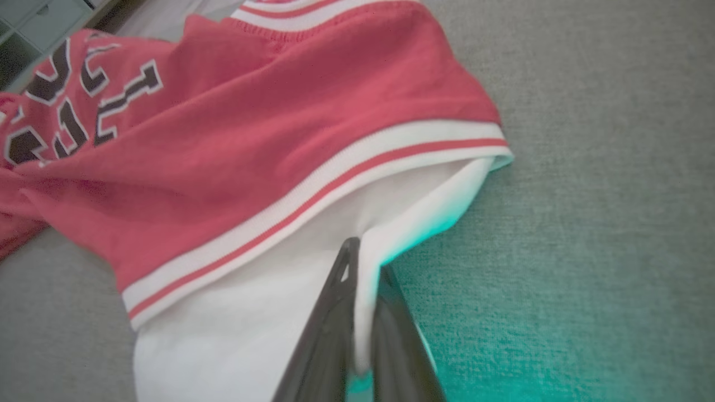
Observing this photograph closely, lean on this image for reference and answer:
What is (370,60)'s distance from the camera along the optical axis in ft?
0.372

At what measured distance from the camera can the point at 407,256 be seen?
101 millimetres

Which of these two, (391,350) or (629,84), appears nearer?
(391,350)

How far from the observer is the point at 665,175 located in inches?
3.47

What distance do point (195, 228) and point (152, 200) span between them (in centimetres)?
2.9

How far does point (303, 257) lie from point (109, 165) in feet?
0.310

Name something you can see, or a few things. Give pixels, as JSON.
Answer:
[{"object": "striped band", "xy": [313, 195]}, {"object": "white sleeve", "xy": [369, 245]}]

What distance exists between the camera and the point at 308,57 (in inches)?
4.37

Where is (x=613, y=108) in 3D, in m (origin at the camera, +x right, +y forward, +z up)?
(0.098, 0.102, 0.045)

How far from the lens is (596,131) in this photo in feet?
0.328

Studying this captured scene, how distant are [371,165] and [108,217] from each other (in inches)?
5.13

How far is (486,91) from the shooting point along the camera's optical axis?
0.120m

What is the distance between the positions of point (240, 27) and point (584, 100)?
16.1cm

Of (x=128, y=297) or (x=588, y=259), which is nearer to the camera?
(x=588, y=259)

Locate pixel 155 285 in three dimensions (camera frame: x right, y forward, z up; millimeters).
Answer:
(-83, 110, -25)

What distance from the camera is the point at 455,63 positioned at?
0.362ft

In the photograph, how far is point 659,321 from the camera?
0.247 feet
